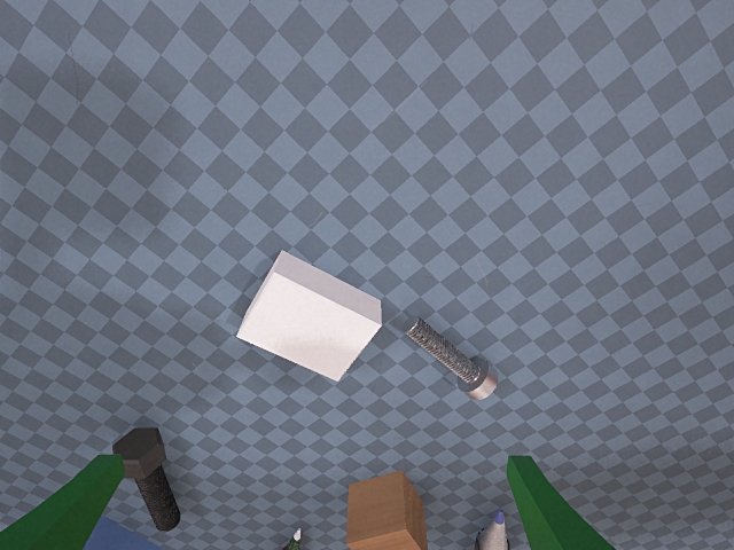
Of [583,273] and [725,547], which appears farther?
[725,547]

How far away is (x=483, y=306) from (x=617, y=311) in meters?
0.051

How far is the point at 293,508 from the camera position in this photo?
0.756ft

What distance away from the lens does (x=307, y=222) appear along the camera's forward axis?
0.148 metres

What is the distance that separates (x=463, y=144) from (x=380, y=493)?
0.163 metres

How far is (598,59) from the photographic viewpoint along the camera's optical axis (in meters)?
0.122

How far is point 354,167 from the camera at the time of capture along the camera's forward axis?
0.453ft

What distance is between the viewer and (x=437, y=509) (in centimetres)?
23.0

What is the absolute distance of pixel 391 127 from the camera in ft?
0.432

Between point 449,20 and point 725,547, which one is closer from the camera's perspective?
point 449,20

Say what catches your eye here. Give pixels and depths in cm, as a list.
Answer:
- bolt (470, 372): 16.7 cm
- block (311, 317): 14.7 cm

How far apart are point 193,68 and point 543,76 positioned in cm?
9.9

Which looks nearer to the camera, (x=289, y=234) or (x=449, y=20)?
(x=449, y=20)

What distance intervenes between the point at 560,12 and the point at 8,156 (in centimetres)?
16.7

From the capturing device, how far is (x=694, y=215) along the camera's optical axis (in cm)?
14.6

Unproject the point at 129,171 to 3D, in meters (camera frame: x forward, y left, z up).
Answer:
(0.139, 0.075, 0.033)

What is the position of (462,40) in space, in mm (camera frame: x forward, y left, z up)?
(120, -26, 64)

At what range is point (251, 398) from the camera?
19.0 cm
